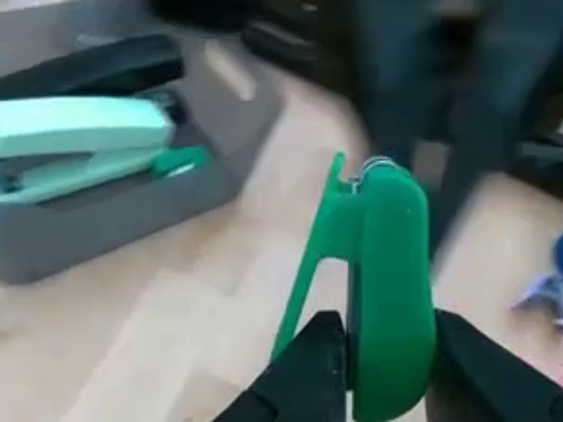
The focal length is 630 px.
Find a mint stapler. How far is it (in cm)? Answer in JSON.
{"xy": [66, 142], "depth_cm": 36.1}
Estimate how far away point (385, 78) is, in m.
0.13
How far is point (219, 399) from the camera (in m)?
0.34
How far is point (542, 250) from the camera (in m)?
0.49
